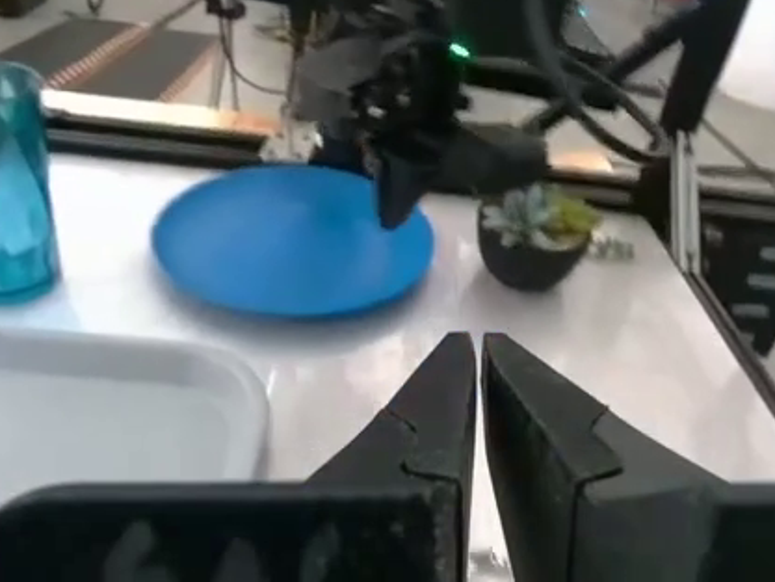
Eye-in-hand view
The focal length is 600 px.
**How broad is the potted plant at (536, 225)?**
0.096 m

